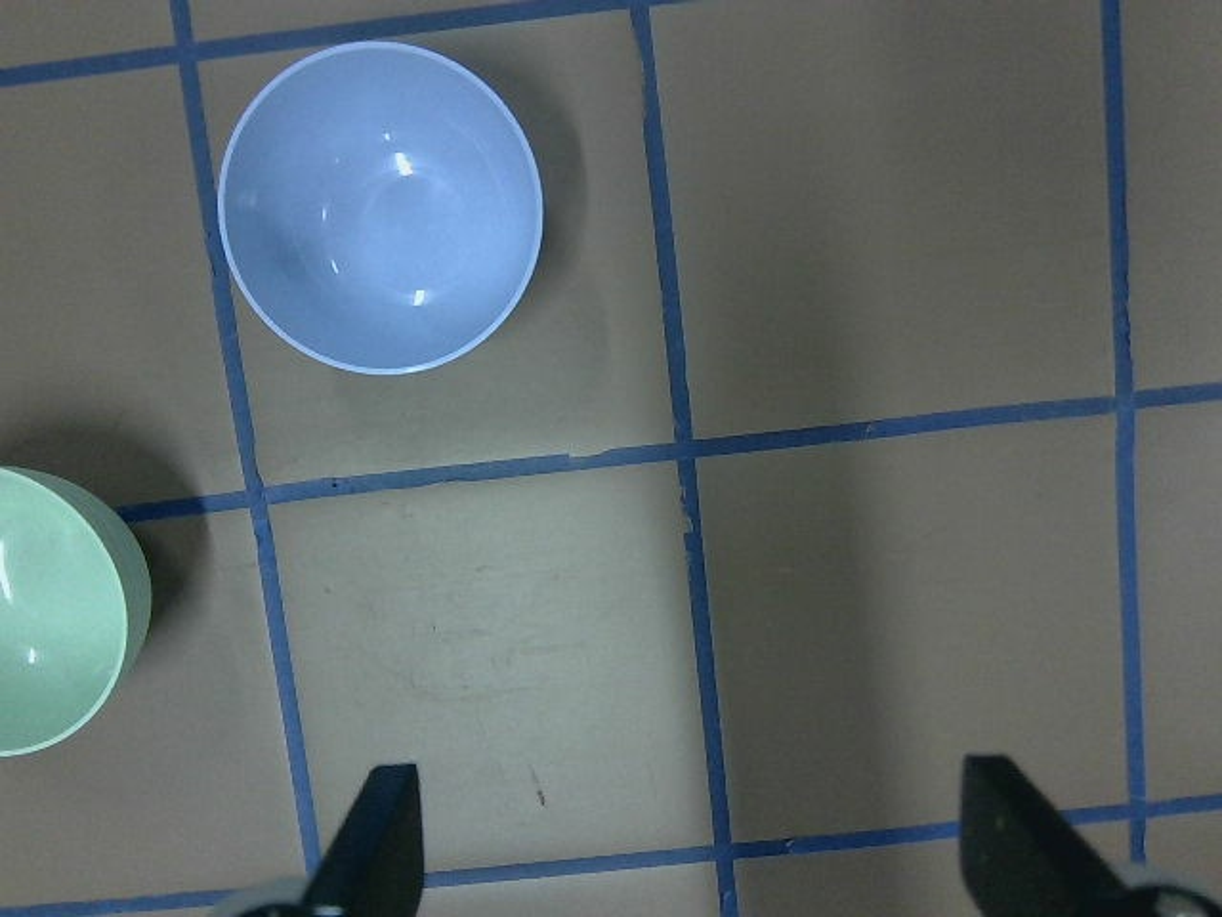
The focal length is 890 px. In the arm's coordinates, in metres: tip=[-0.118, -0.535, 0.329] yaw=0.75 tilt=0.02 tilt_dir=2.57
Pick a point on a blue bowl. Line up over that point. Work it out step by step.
Blue bowl: at (379, 191)
Spot straight below the gripper: (646, 508)
Error right in the picture ≈ -0.138 m
Error up in the picture ≈ 0.173 m
Picture right, in the arm's axes = (cos(yaw), sin(yaw)) = (cos(0.75), sin(0.75)) = (0.732, 0.682)
Picture up, in the arm's axes = (-sin(yaw), cos(yaw)) = (-0.682, 0.732)
Move = error right × picture right + error up × picture up = -0.138 × (0.732, 0.682) + 0.173 × (-0.682, 0.732) = (-0.219, 0.033) m
Goal = tip + move = (-0.118, -0.535) + (-0.219, 0.033) = (-0.337, -0.502) m
Length of the move = √((-0.219)² + 0.033²) = 0.221 m
Already lined up (within 0.02 m)? 0.221 ≥ 0.02, so no
